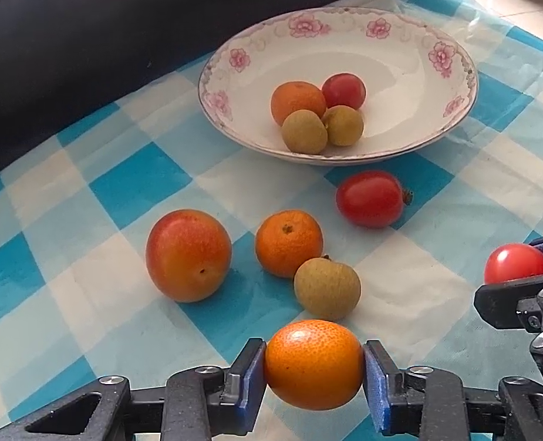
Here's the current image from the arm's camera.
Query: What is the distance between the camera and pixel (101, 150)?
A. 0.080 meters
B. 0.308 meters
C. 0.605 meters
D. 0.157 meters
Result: B. 0.308 meters
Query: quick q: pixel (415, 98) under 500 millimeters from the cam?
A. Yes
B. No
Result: A. Yes
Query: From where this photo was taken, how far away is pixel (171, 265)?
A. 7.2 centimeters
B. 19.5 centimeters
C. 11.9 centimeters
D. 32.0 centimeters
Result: B. 19.5 centimeters
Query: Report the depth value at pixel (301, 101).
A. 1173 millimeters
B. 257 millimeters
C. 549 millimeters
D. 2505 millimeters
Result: B. 257 millimeters
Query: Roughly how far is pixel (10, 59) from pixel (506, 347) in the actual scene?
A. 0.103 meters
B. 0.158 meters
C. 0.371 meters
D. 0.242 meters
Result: C. 0.371 meters
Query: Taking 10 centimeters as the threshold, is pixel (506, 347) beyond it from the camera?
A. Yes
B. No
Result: A. Yes
